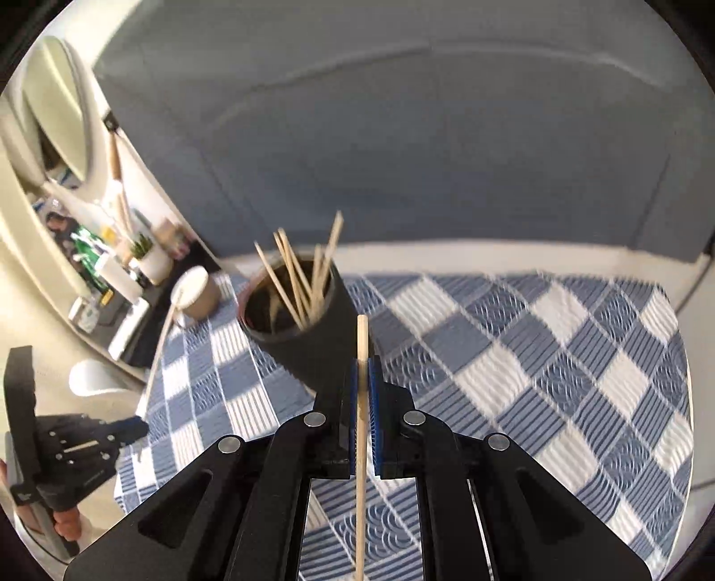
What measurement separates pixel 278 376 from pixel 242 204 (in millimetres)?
318

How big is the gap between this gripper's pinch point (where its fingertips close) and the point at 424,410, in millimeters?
210

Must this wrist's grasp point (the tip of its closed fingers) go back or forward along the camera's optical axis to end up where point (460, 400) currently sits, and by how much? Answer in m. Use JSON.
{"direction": "forward", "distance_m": 0.164}

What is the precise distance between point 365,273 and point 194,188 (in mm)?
386

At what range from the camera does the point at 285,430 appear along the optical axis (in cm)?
7.4

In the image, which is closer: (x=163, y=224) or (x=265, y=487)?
(x=265, y=487)

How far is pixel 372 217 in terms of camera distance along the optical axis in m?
0.431

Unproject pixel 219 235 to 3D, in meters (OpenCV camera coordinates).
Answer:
(-0.314, -0.142, 0.562)

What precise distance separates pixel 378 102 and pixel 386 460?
347 millimetres

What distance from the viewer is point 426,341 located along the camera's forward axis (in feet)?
1.163

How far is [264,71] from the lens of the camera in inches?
9.86

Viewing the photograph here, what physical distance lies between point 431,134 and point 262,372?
0.410 m

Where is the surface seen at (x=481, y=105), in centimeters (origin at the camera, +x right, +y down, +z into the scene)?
(14.4, -22.3, 23.8)

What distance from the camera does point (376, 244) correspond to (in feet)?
1.570

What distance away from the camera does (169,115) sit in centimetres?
31.2

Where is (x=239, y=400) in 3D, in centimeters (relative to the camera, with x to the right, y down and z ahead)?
(-17.9, 15.7, 37.4)

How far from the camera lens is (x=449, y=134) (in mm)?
283

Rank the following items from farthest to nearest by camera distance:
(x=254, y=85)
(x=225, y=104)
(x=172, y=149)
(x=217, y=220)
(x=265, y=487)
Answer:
1. (x=217, y=220)
2. (x=172, y=149)
3. (x=225, y=104)
4. (x=254, y=85)
5. (x=265, y=487)

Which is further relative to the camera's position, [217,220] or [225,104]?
[217,220]

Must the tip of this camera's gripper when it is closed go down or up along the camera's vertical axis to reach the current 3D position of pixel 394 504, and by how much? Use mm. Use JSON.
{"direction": "down", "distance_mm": 191}

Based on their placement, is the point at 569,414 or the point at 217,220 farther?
the point at 217,220

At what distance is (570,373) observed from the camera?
259 mm

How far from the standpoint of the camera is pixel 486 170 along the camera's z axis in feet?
1.011

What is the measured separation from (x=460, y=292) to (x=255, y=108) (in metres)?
0.398

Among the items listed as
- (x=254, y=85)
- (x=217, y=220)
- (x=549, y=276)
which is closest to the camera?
(x=254, y=85)

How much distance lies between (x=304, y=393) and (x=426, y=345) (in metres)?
0.177

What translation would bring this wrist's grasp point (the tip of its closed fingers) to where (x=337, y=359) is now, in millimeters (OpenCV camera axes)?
(-21, 24, 141)
